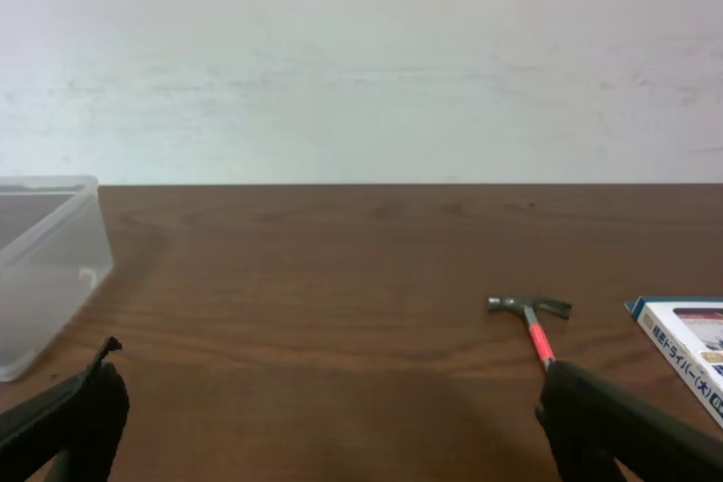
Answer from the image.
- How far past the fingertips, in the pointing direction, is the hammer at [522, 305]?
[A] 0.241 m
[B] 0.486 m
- [A]
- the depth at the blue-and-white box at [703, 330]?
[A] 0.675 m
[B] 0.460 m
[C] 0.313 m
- [C]
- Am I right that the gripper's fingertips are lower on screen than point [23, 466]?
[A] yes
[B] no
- [B]
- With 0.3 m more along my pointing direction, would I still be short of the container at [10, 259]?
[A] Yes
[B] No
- [B]
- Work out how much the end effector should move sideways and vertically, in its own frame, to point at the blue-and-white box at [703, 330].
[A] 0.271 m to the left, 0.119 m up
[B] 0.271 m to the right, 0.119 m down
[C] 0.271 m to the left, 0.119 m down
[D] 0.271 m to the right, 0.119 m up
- [B]
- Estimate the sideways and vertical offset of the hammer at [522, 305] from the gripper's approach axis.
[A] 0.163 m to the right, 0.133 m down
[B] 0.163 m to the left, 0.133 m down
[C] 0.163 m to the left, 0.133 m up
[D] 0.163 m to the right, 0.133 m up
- [A]
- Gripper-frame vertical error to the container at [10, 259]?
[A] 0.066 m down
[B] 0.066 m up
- [A]
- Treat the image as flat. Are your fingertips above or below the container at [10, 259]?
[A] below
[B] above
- [A]
